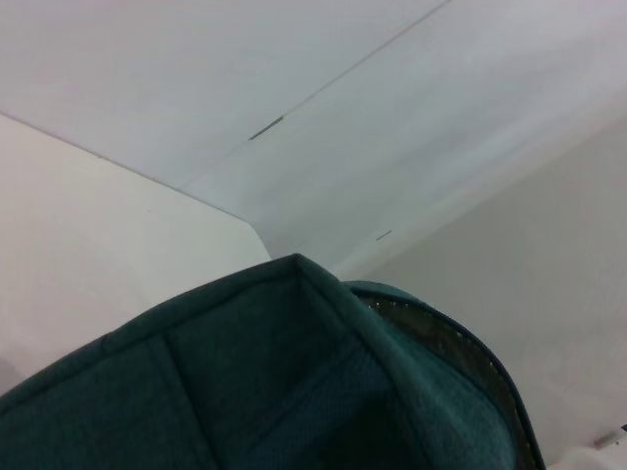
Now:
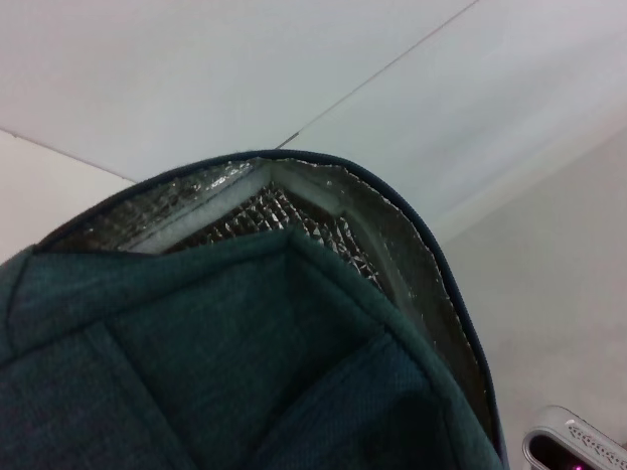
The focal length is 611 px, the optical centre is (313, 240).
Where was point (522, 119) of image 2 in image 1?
[508, 112]
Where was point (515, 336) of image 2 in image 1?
[495, 331]
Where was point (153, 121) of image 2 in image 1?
[131, 99]
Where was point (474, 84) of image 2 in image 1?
[461, 74]
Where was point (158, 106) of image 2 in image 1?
[137, 83]
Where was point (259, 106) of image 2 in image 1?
[241, 87]
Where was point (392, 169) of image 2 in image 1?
[376, 159]
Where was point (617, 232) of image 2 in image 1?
[597, 230]
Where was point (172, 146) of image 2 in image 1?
[151, 126]
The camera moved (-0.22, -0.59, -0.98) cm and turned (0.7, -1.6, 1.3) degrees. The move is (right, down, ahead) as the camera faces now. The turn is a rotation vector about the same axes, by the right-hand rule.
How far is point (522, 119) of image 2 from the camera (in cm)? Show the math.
Match in image 1: (508, 112)
Lens distortion: small
Corrected for the turn = (508, 112) rotated by (-0.7, 1.6, -1.3) degrees = (524, 114)
Shift in y = 114 - 119 = -5 px, too small to triangulate
Depth ~ 104.8 cm
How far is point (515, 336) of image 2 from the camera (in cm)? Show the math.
Match in image 1: (495, 331)
Lens distortion: small
Corrected for the turn = (495, 331) rotated by (-0.7, 1.6, -1.3) degrees = (516, 335)
Shift in x = 516 - 515 = 1 px, too small to triangulate
Depth ~ 168.5 cm
